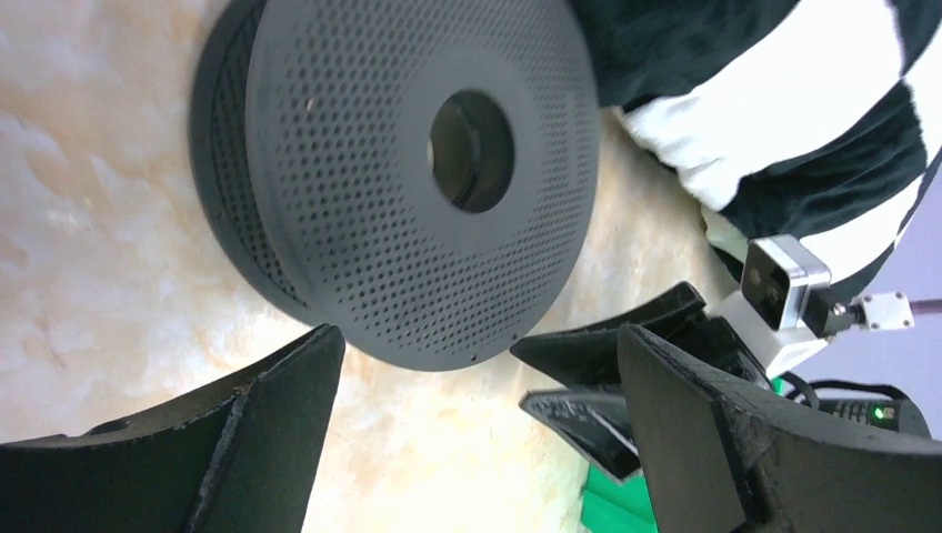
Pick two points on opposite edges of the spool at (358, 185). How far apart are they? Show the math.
Physical size ≈ 20.2 cm
Endpoints: (197, 185), (594, 185)
Size in pixels = 594 - 197 = 397 px
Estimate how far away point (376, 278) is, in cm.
18.6
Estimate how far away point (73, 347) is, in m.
0.176
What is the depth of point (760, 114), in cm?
29.8
